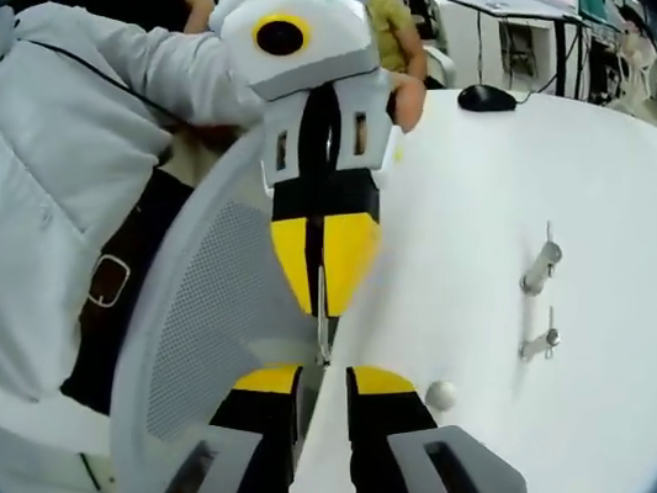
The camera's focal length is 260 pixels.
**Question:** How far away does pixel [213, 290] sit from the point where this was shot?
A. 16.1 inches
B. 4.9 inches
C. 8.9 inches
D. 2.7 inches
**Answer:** C

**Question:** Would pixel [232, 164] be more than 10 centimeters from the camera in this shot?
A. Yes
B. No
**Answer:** A

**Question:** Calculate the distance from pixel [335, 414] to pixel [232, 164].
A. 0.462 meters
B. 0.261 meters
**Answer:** B

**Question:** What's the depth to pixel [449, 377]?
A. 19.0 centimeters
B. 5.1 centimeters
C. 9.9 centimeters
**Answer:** A

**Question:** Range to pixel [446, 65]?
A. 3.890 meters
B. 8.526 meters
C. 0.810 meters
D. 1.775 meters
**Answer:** C

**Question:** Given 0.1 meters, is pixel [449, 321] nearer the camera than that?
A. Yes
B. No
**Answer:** B

